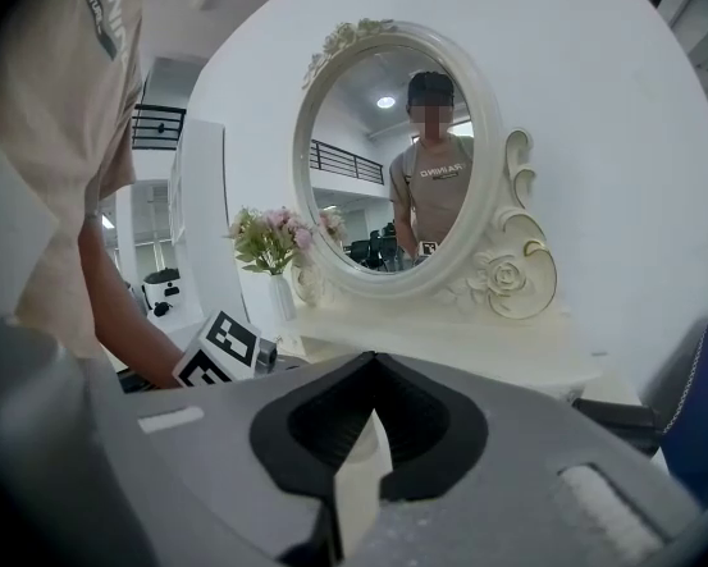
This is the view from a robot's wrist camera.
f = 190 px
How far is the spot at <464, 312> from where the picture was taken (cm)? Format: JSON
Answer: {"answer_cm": 32}
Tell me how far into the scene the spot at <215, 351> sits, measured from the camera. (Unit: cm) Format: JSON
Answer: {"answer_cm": 15}
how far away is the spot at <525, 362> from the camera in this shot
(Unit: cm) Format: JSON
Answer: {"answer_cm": 19}
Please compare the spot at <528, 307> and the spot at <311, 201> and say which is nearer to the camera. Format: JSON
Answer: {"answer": "spot at <528, 307>"}
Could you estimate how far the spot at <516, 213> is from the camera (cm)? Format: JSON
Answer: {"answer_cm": 22}
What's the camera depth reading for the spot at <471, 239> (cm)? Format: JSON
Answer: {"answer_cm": 27}
